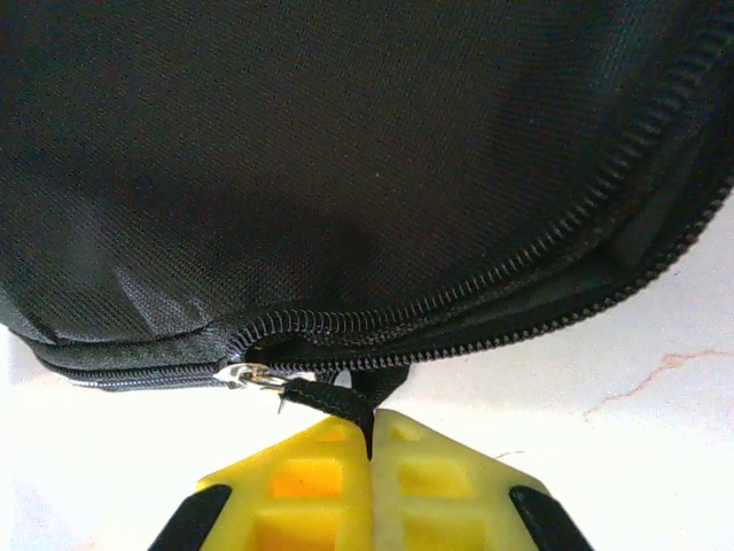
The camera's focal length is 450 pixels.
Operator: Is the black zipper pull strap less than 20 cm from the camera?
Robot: yes
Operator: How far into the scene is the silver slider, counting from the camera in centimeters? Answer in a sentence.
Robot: Measured from the camera, the silver slider is 13.3 cm away.
